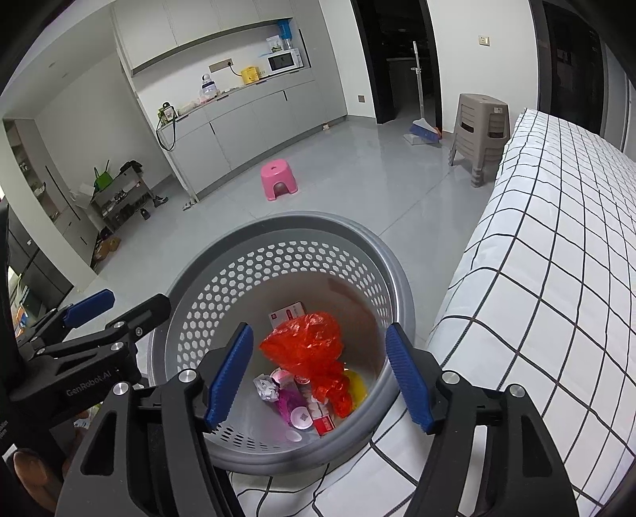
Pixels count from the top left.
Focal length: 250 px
distance camera to the surface at 464,137: 4.1 feet
camera-to-surface at 388,288 distance: 0.7 feet
range delta the surface at 176,224 minus the surface at 495,110: 3.3 feet
deeper of the surface at 143,292 and the surface at 351,86: the surface at 351,86
the surface at 353,458 z distance from camera: 0.4 feet
